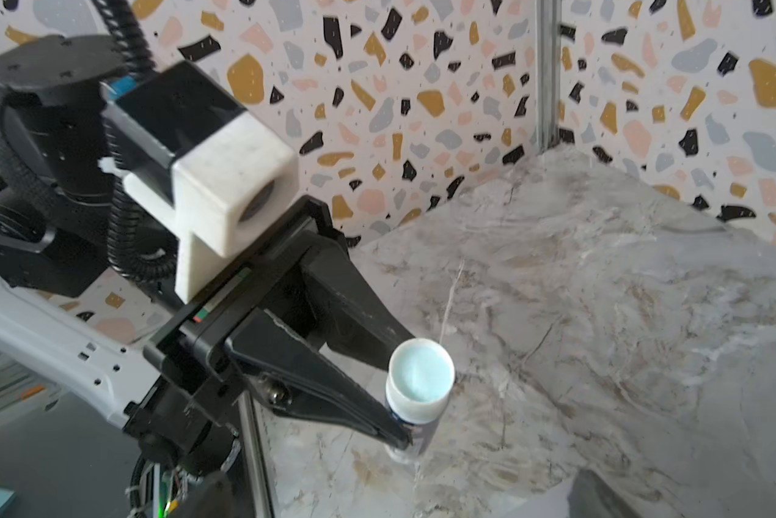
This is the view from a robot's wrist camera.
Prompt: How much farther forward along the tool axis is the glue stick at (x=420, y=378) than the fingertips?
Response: 0.050m in the pointing direction.

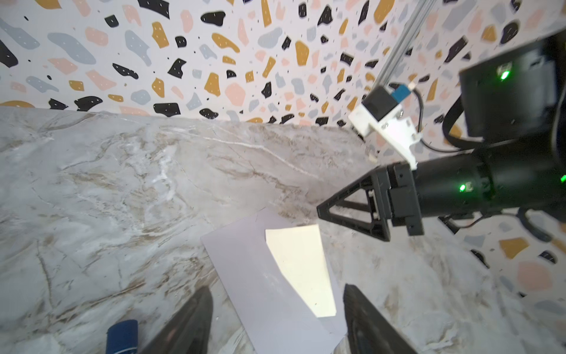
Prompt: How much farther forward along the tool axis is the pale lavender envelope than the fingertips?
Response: 0.094m in the pointing direction.

